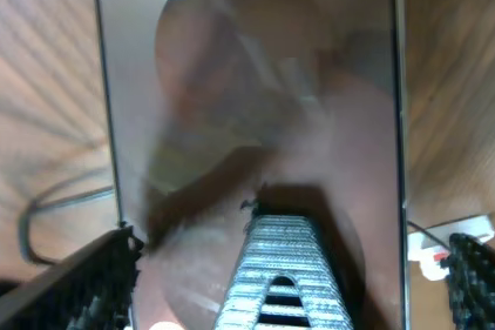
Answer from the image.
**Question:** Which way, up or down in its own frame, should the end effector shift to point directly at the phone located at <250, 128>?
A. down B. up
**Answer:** B. up

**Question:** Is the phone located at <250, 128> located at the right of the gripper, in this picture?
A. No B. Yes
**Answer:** A. No

